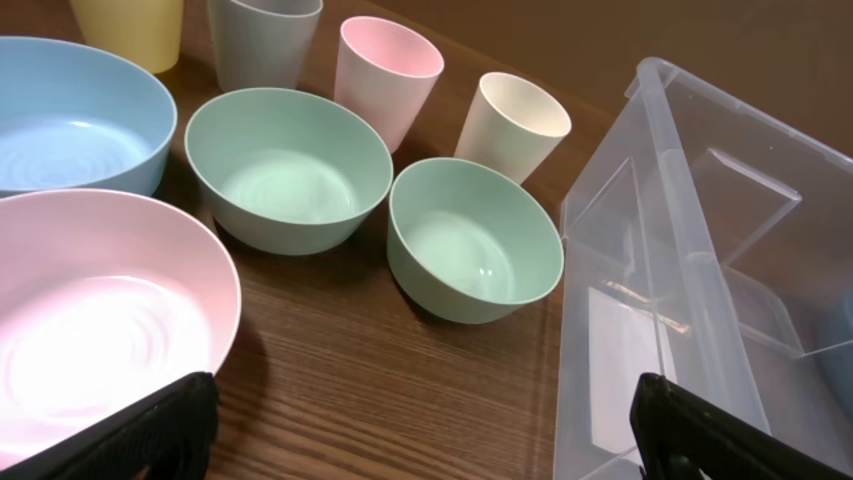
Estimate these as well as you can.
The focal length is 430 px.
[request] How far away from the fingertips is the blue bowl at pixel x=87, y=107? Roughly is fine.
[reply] 0.30 metres
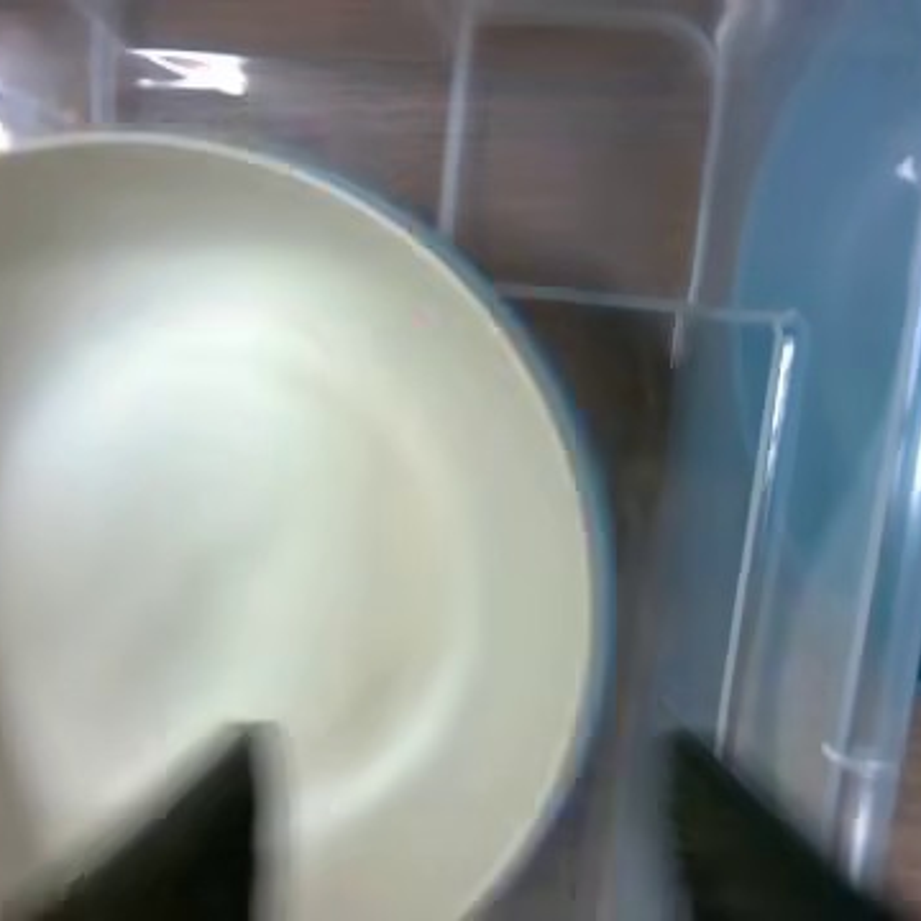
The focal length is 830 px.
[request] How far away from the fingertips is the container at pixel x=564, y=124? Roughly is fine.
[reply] 0.19 metres
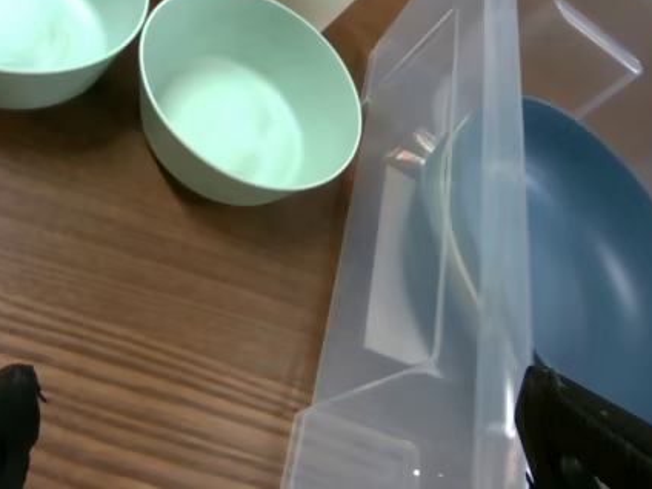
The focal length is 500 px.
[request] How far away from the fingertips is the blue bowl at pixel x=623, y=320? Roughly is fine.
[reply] 0.32 metres
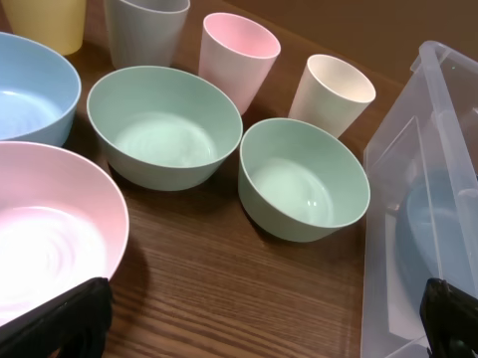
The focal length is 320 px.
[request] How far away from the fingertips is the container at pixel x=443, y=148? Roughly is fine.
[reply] 0.16 metres
